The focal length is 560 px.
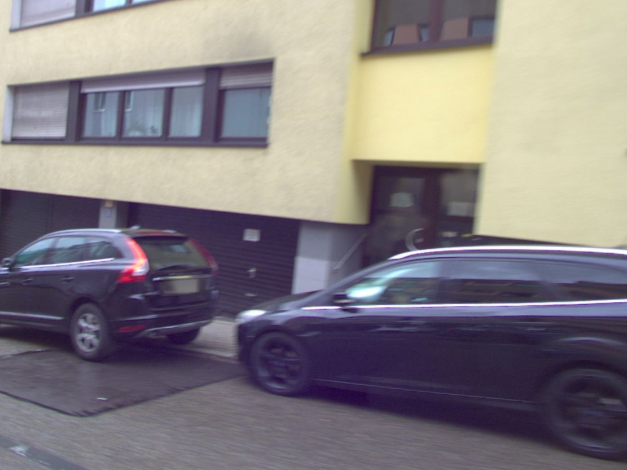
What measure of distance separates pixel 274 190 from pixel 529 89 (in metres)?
3.85

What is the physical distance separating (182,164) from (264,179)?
188 centimetres

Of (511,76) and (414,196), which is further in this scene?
(414,196)

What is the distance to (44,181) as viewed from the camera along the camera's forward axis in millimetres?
12194

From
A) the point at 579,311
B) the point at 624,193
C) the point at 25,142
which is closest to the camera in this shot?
the point at 579,311

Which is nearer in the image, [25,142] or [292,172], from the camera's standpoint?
[292,172]

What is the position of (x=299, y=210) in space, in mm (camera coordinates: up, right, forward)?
(381, -246, 8993)

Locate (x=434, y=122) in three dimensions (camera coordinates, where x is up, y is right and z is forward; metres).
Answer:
(1.57, 1.69, 8.36)

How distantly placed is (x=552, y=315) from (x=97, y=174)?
940 centimetres

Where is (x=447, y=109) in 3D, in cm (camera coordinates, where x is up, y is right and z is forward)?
(172, 184, 830)

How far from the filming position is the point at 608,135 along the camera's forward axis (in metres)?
7.07

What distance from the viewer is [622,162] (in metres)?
7.00

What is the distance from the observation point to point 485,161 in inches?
348

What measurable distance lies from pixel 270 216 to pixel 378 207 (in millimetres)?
1851

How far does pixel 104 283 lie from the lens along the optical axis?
646 centimetres

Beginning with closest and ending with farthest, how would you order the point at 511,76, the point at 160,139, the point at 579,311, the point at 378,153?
the point at 579,311
the point at 511,76
the point at 378,153
the point at 160,139

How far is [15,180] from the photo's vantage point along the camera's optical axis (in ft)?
41.9

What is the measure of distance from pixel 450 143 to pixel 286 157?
2.47 meters

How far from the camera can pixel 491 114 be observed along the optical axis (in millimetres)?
8005

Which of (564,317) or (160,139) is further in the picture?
(160,139)

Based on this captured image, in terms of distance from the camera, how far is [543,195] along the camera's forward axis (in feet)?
24.2

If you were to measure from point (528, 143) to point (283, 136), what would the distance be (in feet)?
11.7

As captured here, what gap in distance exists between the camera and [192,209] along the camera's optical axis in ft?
35.1
